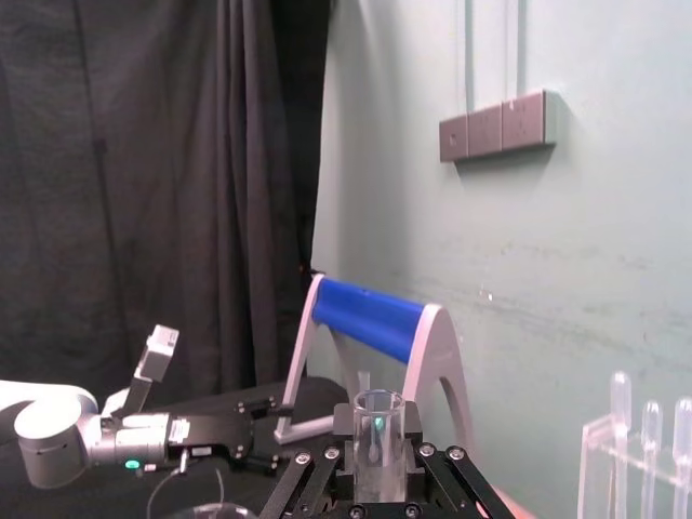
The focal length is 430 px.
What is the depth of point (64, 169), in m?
1.154
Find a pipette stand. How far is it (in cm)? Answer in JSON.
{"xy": [412, 332], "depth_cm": 49.0}
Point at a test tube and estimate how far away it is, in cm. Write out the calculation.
Pixel: (381, 456)
Edge pixels: (354, 446), (403, 446)
Apparent size = 403 - 354 = 49 px
Physical size ≈ 1.7 cm
Depth = focal length * physical size / apparent size = 430 * 1.7 / 49 = 14.9 cm
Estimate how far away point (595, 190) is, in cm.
68.0
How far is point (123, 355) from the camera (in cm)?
126.0
